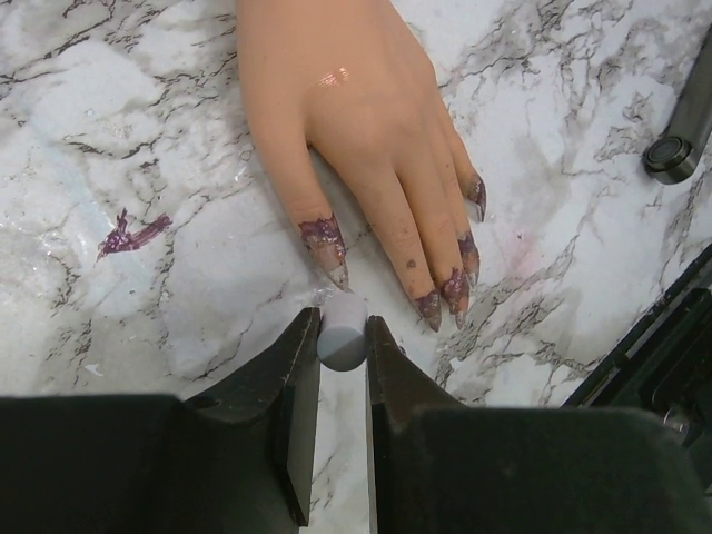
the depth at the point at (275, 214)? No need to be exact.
about 19 cm
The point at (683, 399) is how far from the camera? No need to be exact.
about 31 cm
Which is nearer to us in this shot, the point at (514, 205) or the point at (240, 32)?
the point at (240, 32)
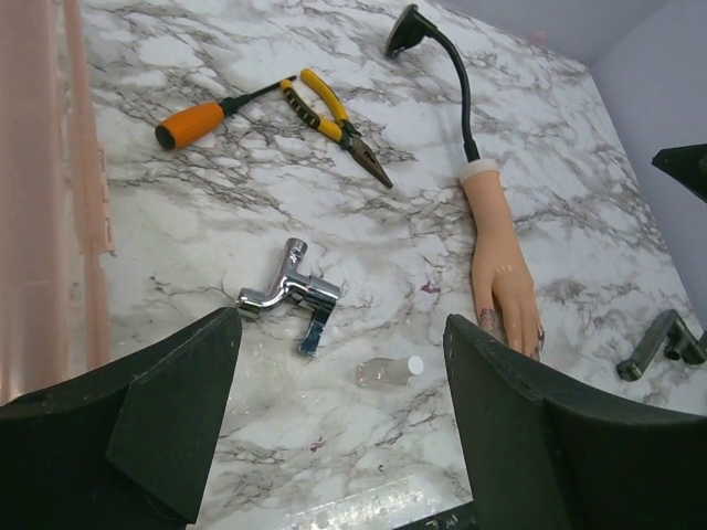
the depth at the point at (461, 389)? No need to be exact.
about 12 cm
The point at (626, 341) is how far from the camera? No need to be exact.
about 61 cm
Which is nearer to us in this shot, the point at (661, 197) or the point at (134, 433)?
the point at (134, 433)
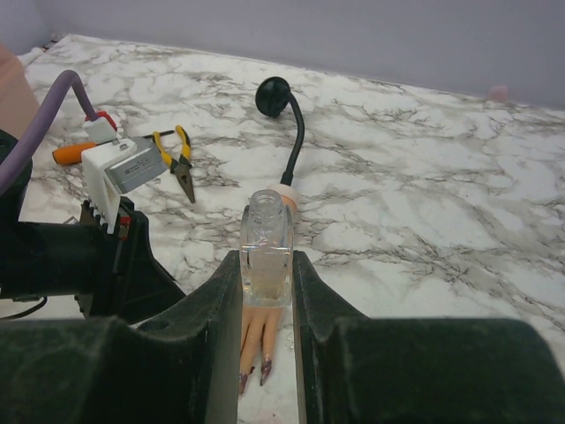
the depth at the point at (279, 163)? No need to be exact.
about 55 cm
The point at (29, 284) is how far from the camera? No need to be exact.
about 24 cm
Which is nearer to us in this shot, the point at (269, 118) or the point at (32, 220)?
the point at (32, 220)
